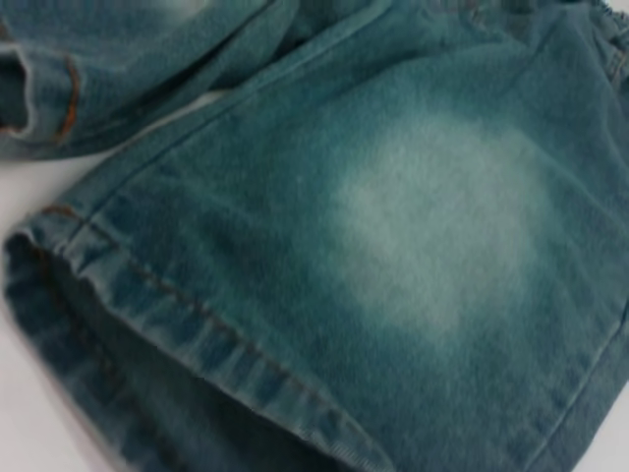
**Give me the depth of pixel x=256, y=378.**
Around 0.19 m.

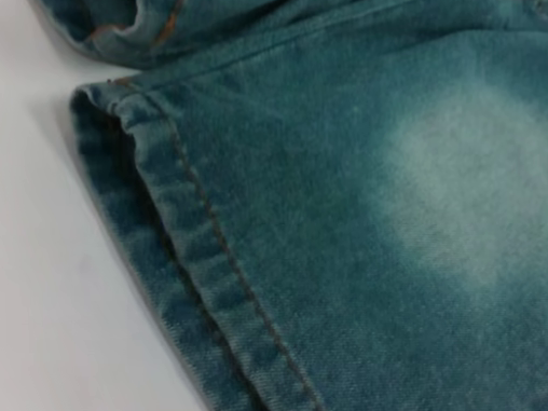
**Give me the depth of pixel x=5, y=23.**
Around 0.22 m.

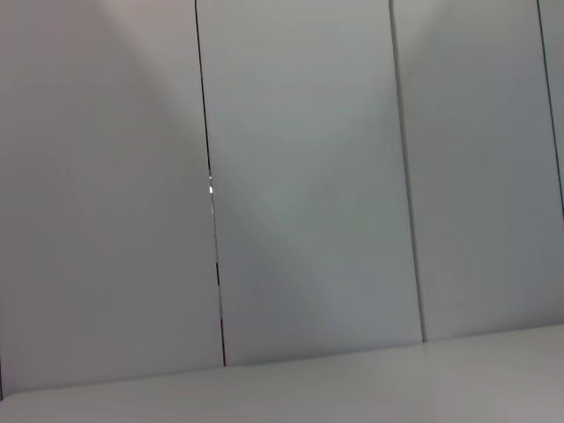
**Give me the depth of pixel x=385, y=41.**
Around 1.05 m.

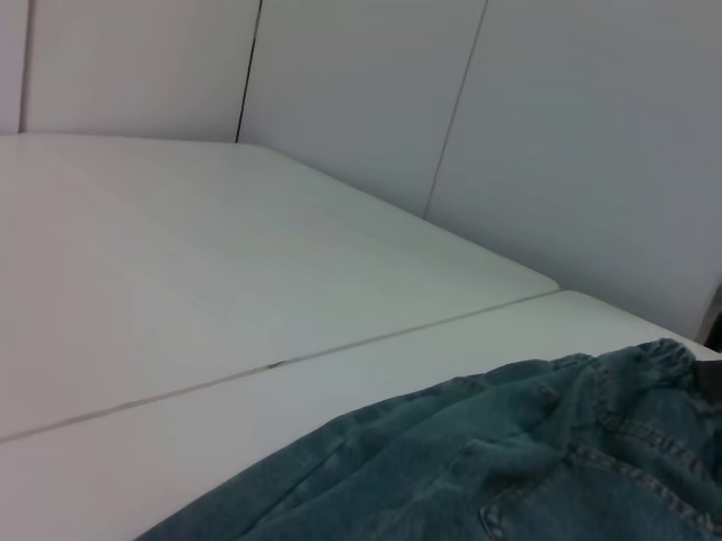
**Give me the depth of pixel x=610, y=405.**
Around 0.43 m.

